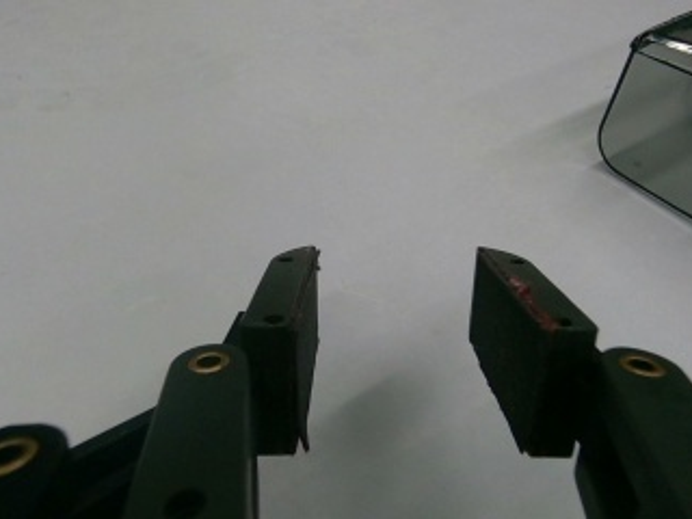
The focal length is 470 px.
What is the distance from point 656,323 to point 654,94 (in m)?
0.078

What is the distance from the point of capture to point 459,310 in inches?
5.60

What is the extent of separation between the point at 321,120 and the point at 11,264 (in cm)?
13.1

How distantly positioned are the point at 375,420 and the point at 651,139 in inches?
5.50

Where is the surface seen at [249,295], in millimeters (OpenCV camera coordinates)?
(-30, 11, 146)

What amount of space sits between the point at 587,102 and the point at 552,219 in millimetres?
90

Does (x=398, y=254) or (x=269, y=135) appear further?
(x=269, y=135)

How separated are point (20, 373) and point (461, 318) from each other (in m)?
0.125

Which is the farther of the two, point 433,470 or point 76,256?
point 76,256

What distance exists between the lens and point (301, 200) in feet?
0.574

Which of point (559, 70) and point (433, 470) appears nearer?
point (433, 470)

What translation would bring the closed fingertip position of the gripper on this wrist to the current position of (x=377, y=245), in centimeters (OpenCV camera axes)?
(0.0, -1.2, 4.6)

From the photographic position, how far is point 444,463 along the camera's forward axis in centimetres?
11.2

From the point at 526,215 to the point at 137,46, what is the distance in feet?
0.739

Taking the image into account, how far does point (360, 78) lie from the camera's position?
0.235 m

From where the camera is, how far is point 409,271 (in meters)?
0.152

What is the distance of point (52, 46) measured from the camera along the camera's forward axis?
25.8 centimetres

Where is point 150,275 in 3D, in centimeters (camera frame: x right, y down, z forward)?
(-6.3, 0.5, 15.1)

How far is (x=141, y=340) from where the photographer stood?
0.444ft

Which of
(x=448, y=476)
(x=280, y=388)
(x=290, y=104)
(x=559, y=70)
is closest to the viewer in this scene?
(x=280, y=388)

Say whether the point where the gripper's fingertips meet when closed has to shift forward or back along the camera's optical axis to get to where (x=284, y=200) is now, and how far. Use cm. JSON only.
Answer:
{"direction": "forward", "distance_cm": 6.2}

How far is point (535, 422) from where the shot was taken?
7.4 centimetres

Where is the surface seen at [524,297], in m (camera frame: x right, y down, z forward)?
(0.030, 0.006, 0.079)

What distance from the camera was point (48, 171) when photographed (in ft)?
0.610

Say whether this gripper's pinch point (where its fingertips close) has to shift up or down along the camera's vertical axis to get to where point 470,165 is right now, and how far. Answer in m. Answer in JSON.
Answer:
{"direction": "up", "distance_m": 0.045}

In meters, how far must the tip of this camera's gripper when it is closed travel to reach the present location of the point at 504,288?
0.034

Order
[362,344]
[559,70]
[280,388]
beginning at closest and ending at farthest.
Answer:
1. [280,388]
2. [362,344]
3. [559,70]
